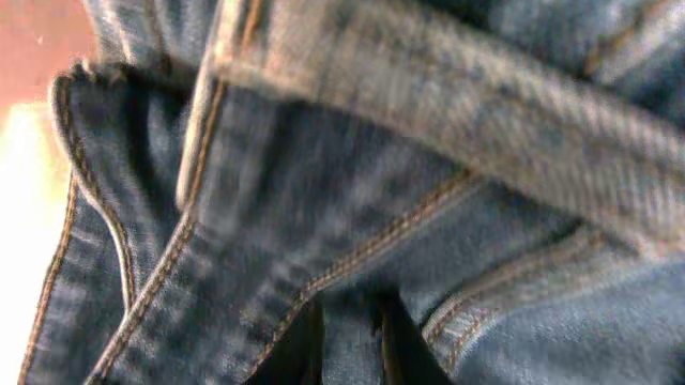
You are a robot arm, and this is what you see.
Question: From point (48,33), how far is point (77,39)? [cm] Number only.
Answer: 1.9

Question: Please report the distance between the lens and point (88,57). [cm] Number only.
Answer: 19.4

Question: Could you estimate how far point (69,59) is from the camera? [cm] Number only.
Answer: 19.6

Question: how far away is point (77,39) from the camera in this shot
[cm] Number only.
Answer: 19.4

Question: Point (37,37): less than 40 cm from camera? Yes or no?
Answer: Yes.

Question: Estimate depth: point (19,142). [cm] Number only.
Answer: 21.1

